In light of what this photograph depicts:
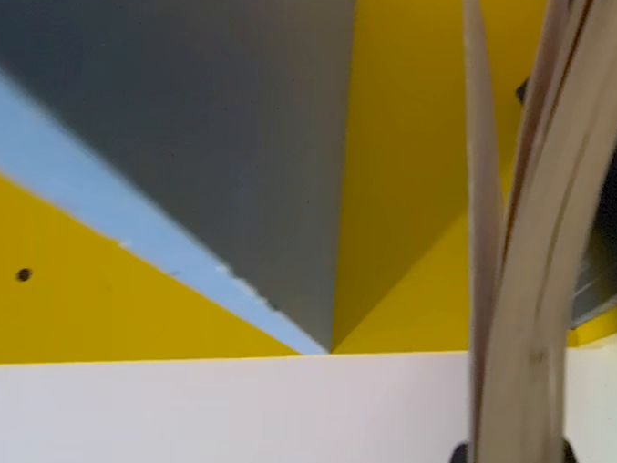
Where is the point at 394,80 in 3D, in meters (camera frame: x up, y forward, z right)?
(0.079, 0.342, 0.047)

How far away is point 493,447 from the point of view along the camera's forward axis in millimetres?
72

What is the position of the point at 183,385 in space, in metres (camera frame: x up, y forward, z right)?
(-0.128, 0.658, -0.102)

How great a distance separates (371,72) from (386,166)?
53mm

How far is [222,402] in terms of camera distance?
2.127 feet

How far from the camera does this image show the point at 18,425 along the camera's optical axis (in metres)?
0.685

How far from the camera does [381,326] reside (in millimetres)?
319

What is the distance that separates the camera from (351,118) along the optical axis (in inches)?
13.34

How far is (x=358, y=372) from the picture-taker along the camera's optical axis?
62.3 centimetres

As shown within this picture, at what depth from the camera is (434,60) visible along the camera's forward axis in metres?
0.343

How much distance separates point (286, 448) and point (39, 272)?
0.343m

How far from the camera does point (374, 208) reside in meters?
0.330

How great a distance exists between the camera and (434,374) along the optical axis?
1.990ft

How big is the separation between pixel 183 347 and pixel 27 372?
15.97 inches

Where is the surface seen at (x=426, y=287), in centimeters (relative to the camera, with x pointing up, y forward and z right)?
(-2.7, 31.9, 6.1)

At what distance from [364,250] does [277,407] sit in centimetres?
34.4
